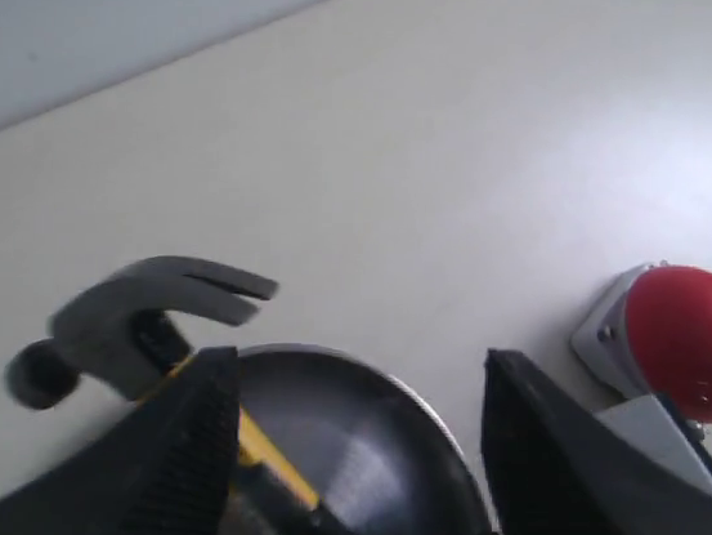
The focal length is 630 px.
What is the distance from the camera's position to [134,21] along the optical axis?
0.304m

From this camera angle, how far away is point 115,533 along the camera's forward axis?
0.064 meters

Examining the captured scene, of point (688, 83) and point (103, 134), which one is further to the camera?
point (688, 83)

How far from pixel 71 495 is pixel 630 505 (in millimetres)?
61

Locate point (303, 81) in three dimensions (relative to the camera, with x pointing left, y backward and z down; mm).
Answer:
(33, -387, -115)

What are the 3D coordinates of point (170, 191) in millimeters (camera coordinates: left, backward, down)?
(99, -338, -41)

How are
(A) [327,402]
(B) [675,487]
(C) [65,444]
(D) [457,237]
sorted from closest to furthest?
(B) [675,487] < (C) [65,444] < (A) [327,402] < (D) [457,237]

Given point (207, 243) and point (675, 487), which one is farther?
point (207, 243)

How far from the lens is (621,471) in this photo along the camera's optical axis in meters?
0.079

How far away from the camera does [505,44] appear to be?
0.461m

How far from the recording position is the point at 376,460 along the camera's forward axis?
0.328 metres

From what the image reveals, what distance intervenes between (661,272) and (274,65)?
26.3 centimetres

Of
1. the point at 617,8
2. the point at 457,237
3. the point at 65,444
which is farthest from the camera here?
the point at 617,8

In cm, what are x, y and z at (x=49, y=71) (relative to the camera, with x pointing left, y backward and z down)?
(14.6, -30.0, -9.3)

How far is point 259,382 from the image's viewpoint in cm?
31.4

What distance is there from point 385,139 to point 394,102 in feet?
0.099

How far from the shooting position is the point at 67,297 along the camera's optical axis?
0.305 metres

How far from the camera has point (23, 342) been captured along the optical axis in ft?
0.962

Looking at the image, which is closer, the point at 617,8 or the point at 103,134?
the point at 103,134

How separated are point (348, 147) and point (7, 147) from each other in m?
0.183

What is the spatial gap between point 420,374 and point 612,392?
0.428ft

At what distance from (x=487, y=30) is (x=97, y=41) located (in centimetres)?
28.0

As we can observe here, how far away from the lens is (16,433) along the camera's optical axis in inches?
11.14
